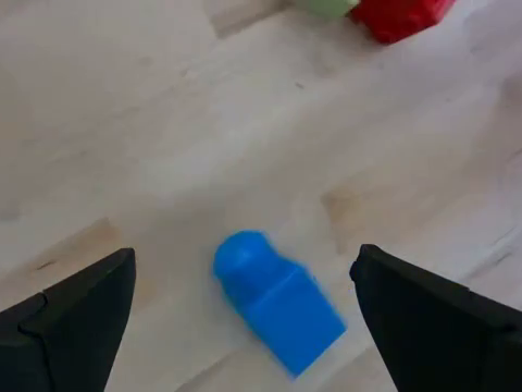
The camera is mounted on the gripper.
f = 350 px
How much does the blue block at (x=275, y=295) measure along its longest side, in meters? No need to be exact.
0.06 m
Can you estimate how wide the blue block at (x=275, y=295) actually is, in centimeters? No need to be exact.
3 cm
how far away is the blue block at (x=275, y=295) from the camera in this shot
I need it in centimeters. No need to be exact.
14 cm
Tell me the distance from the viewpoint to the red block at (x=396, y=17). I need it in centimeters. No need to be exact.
16 cm
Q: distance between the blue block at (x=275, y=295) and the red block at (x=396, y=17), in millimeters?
136 mm
